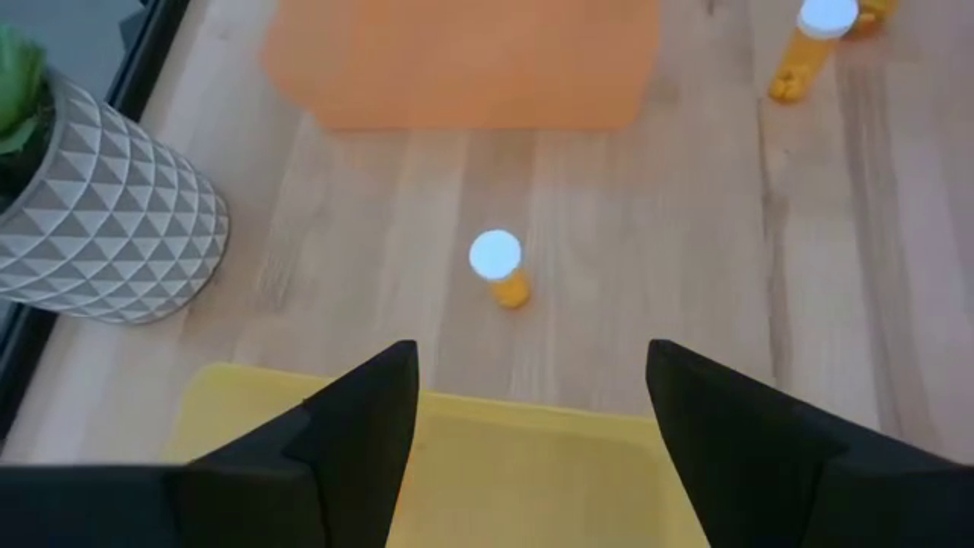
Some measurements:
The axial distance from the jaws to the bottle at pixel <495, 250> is 141mm.
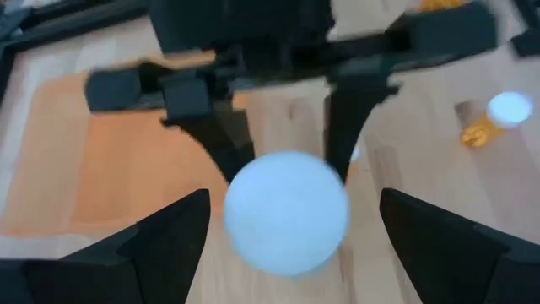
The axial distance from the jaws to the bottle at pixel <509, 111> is 104mm.
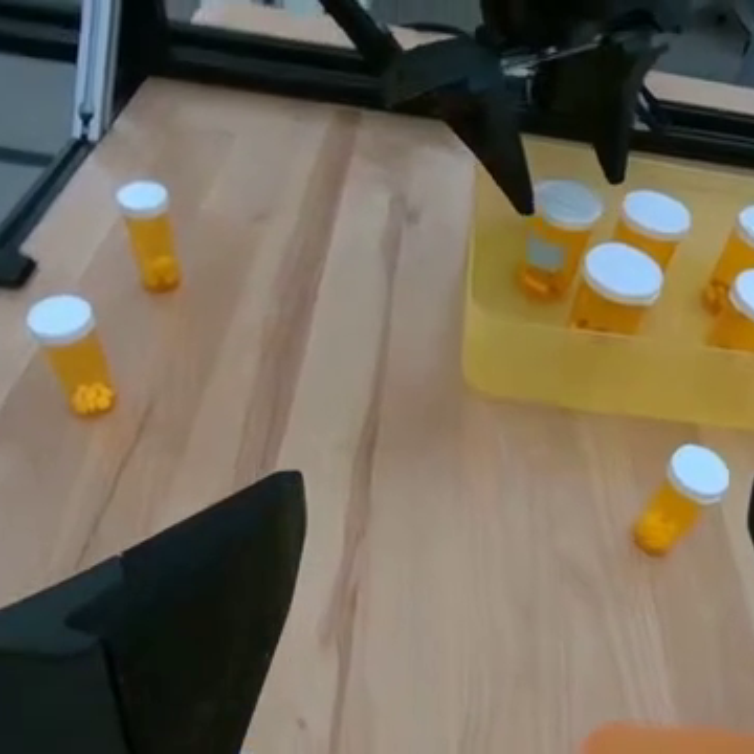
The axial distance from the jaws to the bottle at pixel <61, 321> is 194mm.
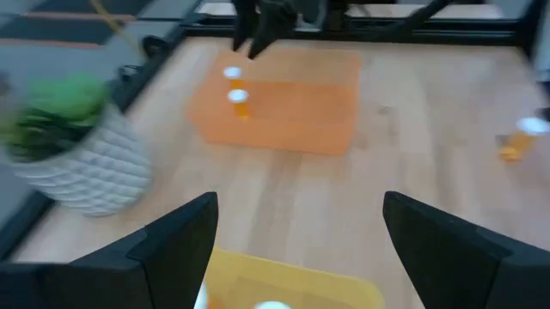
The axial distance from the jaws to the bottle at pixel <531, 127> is 239mm.
